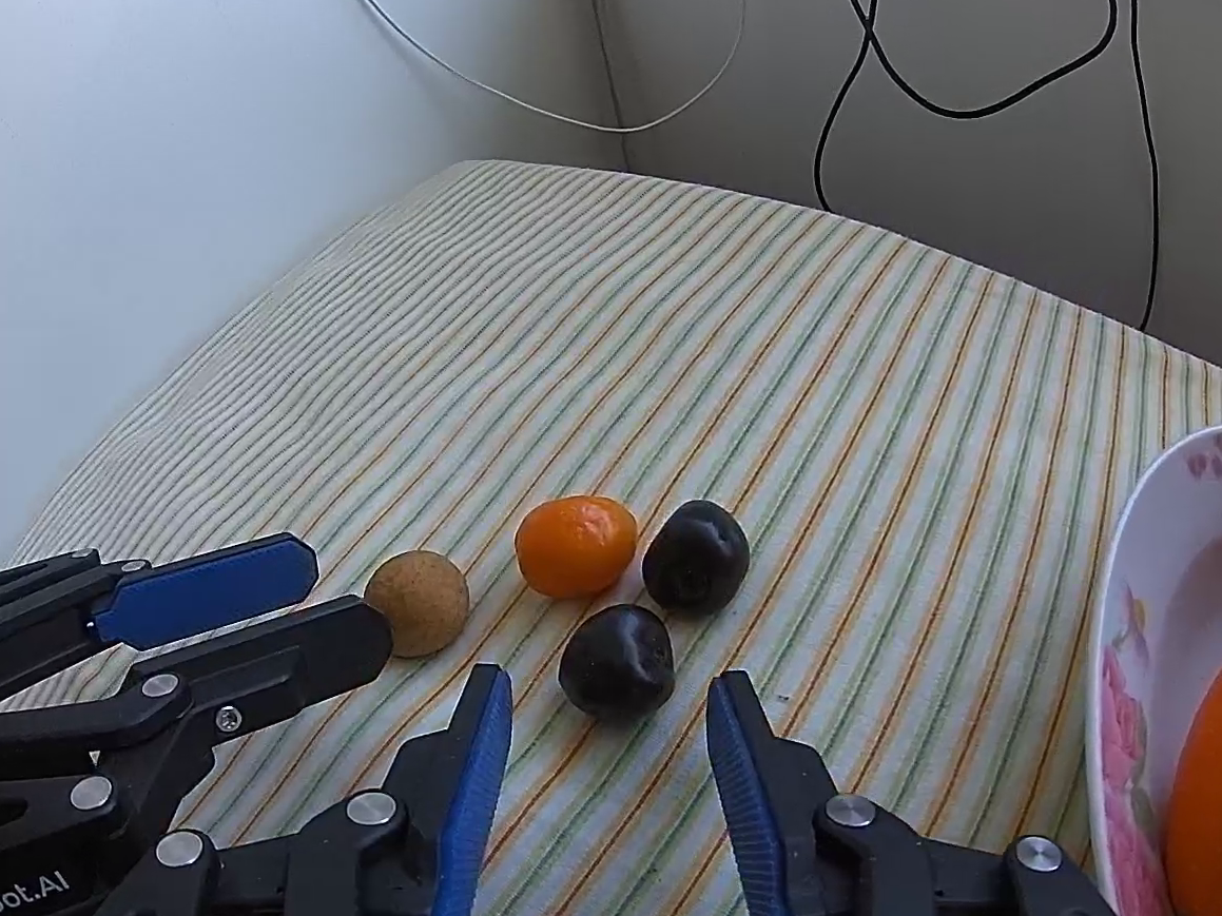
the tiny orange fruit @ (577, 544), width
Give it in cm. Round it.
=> 3 cm.
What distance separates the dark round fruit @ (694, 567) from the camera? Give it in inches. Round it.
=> 5 in.
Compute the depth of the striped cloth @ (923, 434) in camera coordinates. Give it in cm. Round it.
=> 17 cm.
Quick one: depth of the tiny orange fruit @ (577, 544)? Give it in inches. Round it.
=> 6 in.
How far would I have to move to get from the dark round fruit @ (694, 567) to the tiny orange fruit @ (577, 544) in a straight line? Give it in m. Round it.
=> 0.03 m.
